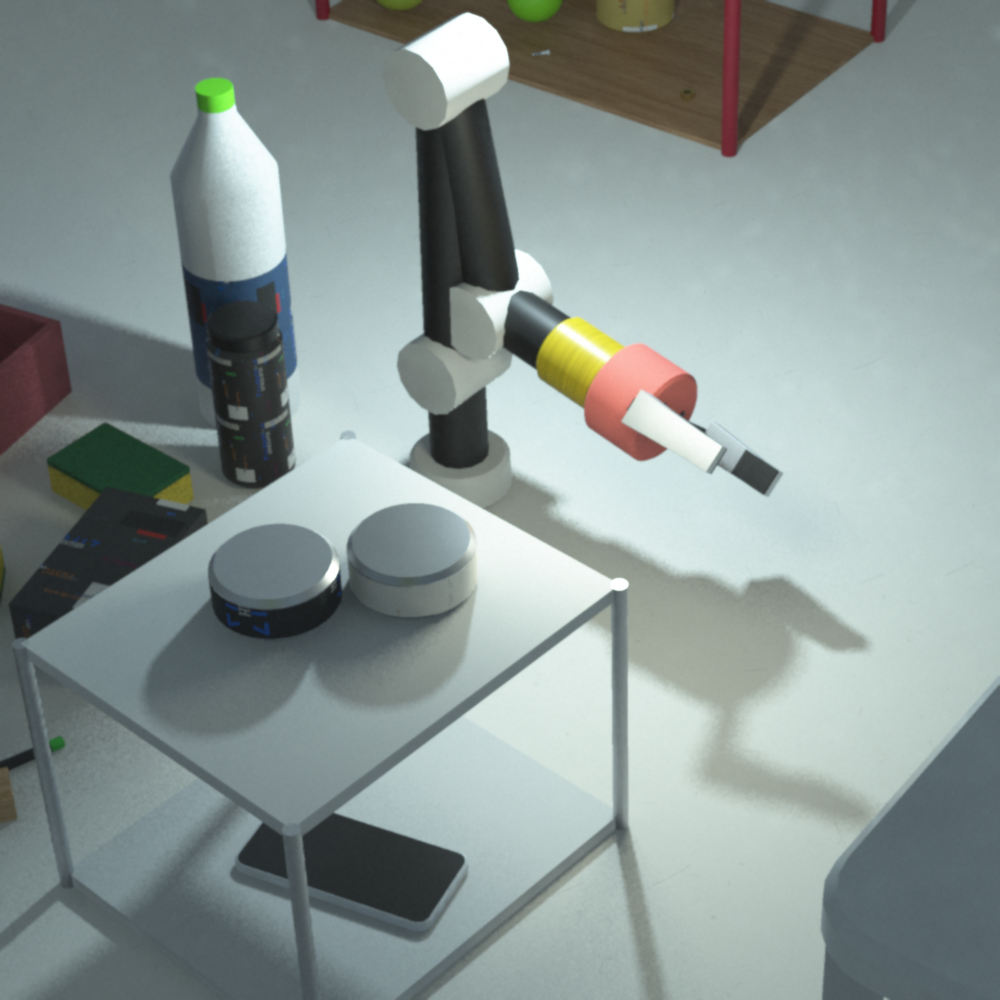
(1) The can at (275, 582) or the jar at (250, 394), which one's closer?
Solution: can
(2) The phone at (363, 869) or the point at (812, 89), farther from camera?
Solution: point at (812, 89)
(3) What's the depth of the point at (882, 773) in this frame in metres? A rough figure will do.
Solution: 1.8
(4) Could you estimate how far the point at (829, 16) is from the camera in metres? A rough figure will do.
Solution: 2.7
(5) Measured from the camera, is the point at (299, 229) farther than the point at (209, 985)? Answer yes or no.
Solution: Yes
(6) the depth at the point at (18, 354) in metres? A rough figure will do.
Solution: 2.1
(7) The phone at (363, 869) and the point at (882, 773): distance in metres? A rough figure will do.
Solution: 0.4
